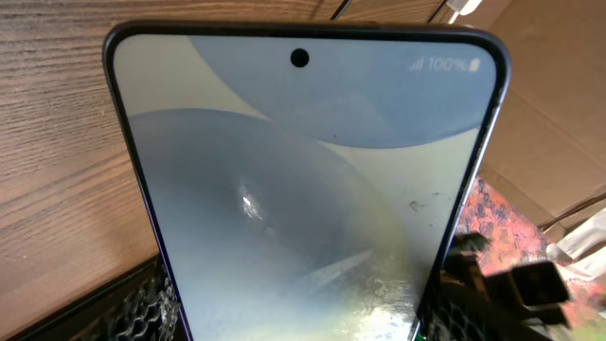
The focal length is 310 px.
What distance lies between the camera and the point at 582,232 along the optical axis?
739 millimetres

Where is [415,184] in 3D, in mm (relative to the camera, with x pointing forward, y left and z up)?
(67, -24, -3)

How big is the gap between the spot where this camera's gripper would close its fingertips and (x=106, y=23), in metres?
0.135

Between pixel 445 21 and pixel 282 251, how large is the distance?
46.3 cm

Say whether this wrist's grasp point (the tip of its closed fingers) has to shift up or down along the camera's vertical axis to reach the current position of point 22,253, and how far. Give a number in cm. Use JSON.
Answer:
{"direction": "down", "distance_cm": 2.1}

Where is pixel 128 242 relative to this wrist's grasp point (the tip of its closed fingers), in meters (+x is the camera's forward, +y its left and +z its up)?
(0.193, 0.164, -0.034)

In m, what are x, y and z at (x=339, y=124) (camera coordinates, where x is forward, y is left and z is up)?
(0.061, -0.007, 0.009)

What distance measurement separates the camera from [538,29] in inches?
25.47

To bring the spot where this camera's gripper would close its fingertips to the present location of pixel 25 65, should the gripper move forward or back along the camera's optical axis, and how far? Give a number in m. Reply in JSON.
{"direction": "forward", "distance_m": 0.028}

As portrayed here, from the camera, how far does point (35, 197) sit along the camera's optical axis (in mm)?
175

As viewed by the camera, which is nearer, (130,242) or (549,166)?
(130,242)

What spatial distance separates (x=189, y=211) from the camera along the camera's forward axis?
7.2 cm

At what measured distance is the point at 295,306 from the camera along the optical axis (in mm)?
89

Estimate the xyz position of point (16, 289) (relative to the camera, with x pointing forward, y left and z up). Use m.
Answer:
(0.226, 0.212, -0.088)

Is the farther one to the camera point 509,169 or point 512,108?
point 509,169

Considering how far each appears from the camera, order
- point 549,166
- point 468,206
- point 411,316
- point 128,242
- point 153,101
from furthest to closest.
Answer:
point 468,206 > point 549,166 > point 128,242 > point 411,316 > point 153,101

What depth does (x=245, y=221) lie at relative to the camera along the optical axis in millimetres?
73

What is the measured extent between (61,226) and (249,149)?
0.709 ft

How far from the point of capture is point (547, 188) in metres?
0.752

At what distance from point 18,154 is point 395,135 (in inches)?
7.14

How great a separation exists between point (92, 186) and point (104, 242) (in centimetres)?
8.3

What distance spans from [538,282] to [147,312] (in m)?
0.370

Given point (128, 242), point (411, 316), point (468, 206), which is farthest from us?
point (468, 206)

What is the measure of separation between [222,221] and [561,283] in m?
0.370

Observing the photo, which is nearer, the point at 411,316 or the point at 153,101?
the point at 153,101

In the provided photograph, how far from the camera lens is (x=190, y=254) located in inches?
3.11

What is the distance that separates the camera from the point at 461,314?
0.072 metres
